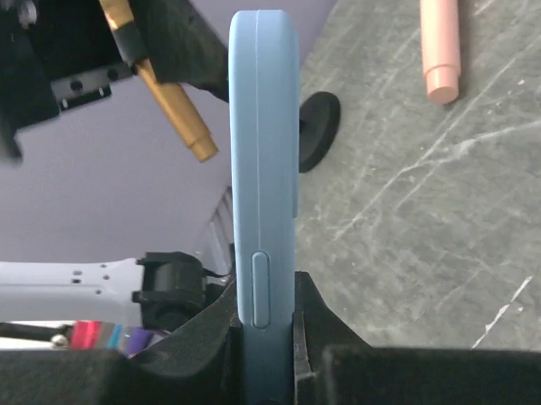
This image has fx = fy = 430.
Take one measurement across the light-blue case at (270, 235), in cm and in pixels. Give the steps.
Actual span ≈ 1.2 cm
Opposite edges: (235, 235), (293, 235)
Span in the image = 293 − 235 = 58 px
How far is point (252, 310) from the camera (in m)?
0.090
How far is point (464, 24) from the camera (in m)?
0.382
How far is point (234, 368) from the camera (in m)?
0.083
